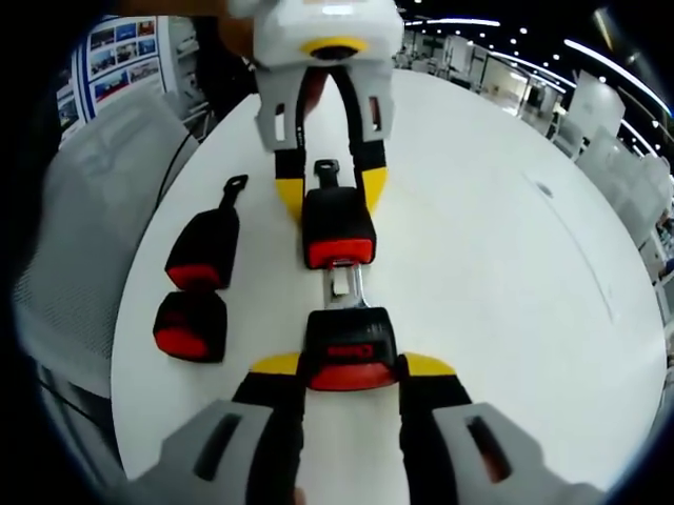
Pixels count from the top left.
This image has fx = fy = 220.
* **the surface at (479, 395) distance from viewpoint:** 4.3 inches
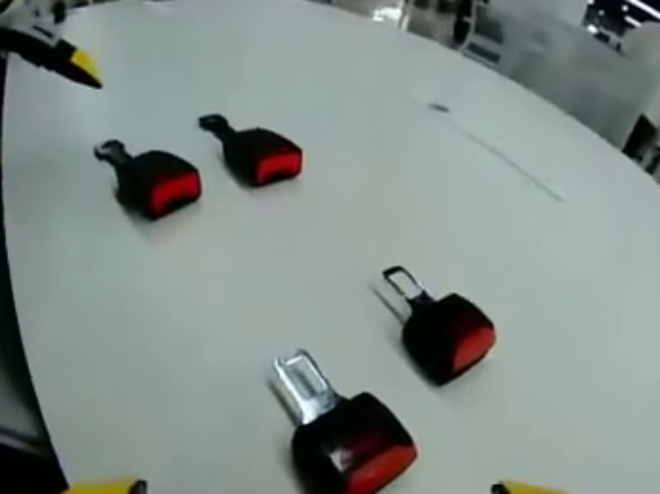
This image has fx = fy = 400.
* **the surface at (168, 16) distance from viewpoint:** 39.1 inches
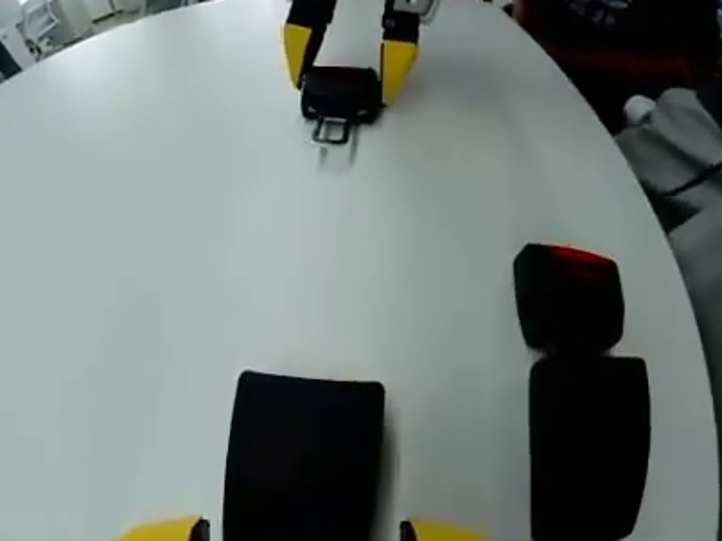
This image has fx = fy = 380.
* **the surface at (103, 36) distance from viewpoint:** 16.0 inches
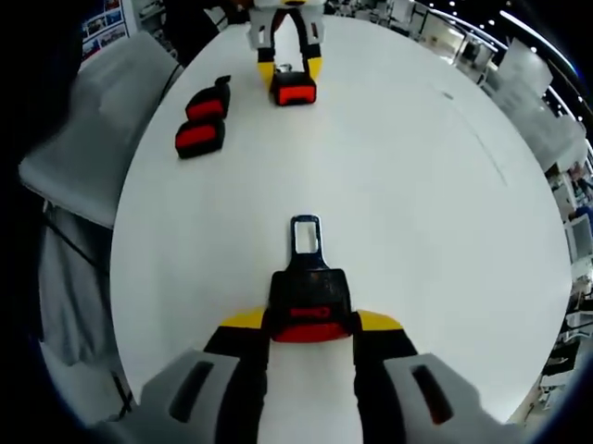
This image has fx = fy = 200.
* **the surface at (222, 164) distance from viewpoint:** 6.9 inches
